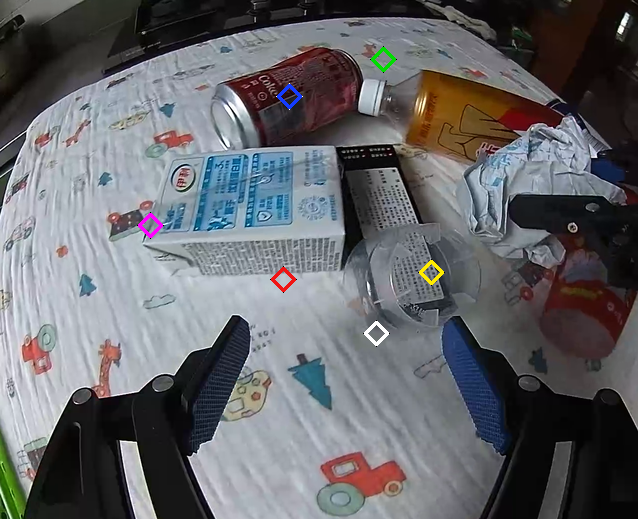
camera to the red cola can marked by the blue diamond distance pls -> 18.0 centimetres
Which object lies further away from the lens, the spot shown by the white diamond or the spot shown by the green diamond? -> the spot shown by the green diamond
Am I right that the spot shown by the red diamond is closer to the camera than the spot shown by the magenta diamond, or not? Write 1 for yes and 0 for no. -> 0
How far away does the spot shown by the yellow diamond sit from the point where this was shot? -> 16.0 centimetres
